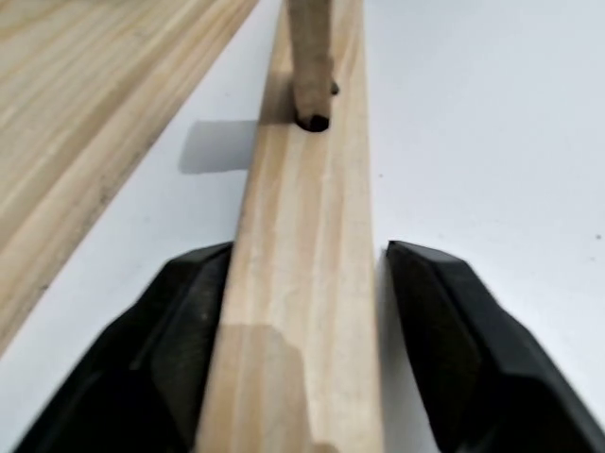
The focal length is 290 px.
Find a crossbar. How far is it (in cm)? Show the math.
Position in the image: (312, 48)
Edges: (292, 67), (332, 64)
Apparent size = sqrt((332 - 292)^2 + (67 - 64)^2) = 40 px
Physical size ≈ 1.1 cm
Distance = focal length * physical size / apparent size = 290 * 1.1 / 40 = 8.0 cm
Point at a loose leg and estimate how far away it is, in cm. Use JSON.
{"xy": [302, 283], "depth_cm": 7.2}
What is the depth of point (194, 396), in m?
0.066
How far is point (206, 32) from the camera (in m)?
0.154
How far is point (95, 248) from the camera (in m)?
0.103
